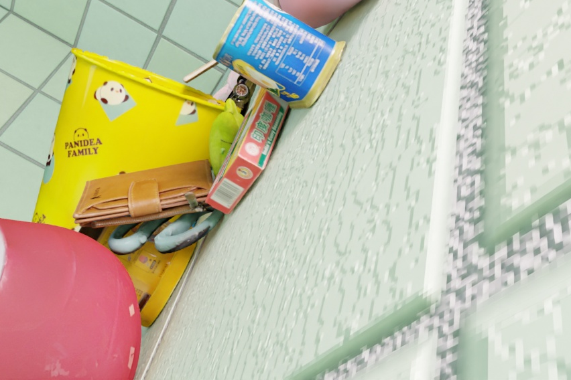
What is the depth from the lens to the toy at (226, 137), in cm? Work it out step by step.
Edge pixels: (240, 108), (211, 171)
Actual size across the line of sight ~ 7.2 cm
Size in the image = sqrt((240 - 211)**2 + (171 - 108)**2) = 69 px
Focal length ~ 610 px
Distance from the camera = focal length * actual size / size in the image = 610 * 7.2 / 69 = 63.7 cm
